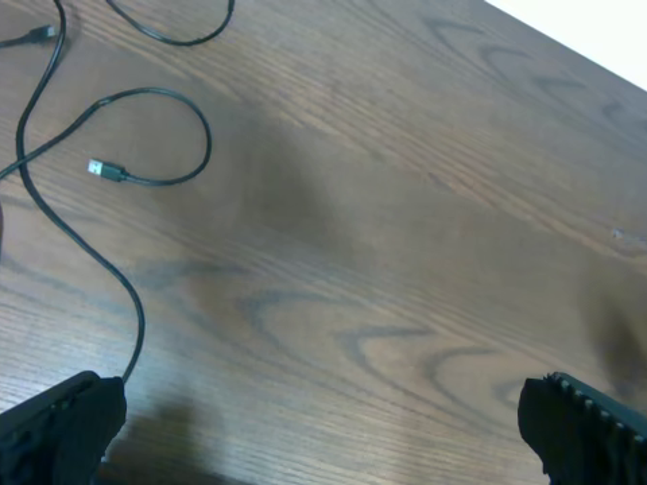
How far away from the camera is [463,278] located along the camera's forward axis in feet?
1.71

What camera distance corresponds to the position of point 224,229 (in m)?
0.44

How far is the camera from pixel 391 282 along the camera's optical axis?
48.9 cm

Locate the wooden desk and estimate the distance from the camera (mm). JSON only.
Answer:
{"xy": [432, 202], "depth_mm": 536}

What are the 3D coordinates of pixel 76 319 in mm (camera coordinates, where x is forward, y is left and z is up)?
(378, 214, -67)

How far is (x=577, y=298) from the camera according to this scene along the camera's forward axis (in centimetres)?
57.2

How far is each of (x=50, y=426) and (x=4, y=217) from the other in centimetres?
38.6

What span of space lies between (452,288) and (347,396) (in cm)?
17.8

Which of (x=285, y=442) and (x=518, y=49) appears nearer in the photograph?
(x=285, y=442)

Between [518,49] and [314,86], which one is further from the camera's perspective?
[518,49]

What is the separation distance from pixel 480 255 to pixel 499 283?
0.137 ft

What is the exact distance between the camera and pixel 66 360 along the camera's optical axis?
36.7 cm

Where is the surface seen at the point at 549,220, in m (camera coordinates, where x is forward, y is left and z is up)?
(0.593, -0.308, 0.030)

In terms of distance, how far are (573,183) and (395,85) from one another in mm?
300

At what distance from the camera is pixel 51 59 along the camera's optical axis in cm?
42.4

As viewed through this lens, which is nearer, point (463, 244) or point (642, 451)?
point (642, 451)

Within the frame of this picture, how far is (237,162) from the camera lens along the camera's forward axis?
46.6 cm

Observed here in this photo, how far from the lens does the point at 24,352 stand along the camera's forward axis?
35.9cm
